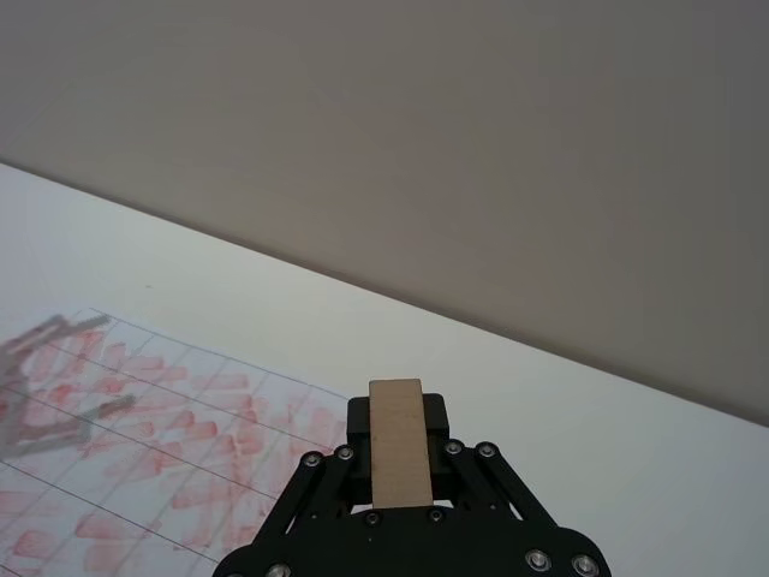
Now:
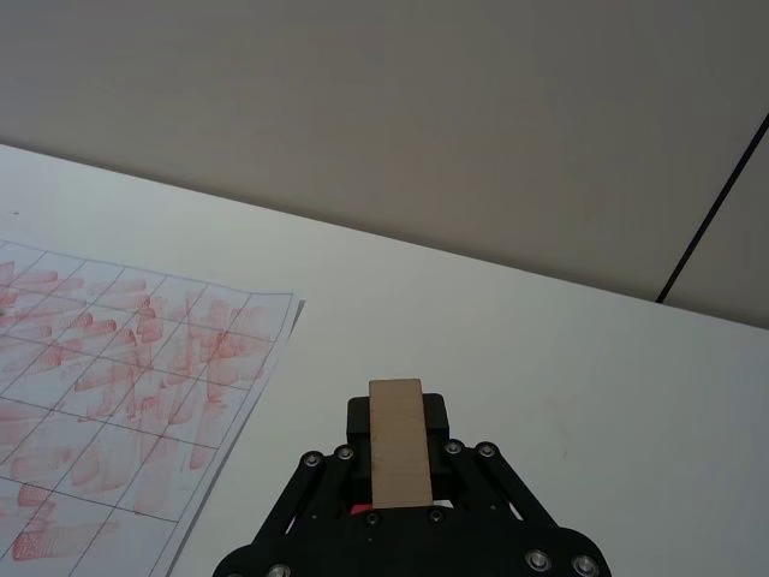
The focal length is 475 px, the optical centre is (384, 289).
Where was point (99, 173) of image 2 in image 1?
[207, 248]
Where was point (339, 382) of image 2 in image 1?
hidden
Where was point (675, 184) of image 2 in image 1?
out of view
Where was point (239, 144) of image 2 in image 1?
[350, 230]
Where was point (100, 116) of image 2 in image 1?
[214, 190]
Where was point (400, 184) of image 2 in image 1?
[524, 290]
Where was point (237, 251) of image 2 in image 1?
[342, 350]
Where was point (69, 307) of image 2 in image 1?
[171, 402]
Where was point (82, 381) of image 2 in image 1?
[180, 496]
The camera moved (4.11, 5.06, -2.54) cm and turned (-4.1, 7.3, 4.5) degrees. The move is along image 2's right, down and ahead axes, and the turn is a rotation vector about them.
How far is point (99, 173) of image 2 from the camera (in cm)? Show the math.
Match in image 1: (207, 248)
Lens distortion: small
Without the rotation = (207, 248) rotated by (4.1, -7.3, -4.5) degrees = (128, 228)
Shift in y = 228 - 173 = 55 px
Pixels from centre = 228 - 289 = -61 px
Depth = (focal length * move down - pixels from centre * move ahead) / shift = (475 * 5.06 - (-61) * (-2.54)) / 55 = (2403.5 - 154.94) / 55 = 2248.56 / 55 = 40.9 cm
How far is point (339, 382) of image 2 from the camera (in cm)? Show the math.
Match in image 1: hidden, so can't triangulate
Depth ~ 28.3 cm
